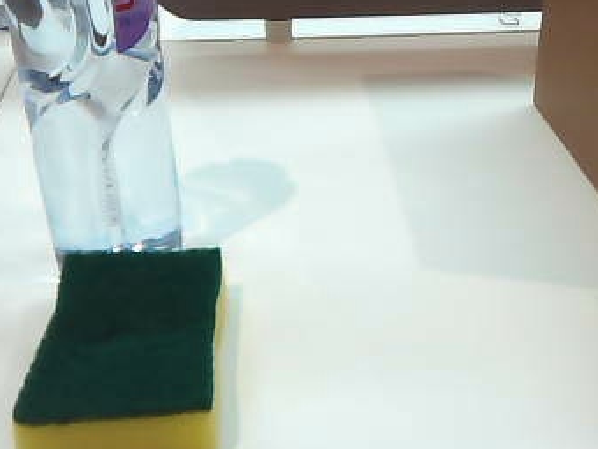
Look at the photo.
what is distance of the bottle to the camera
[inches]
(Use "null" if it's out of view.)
I'd say 13.3 inches.
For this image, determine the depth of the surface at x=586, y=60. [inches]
18.6 inches or so.
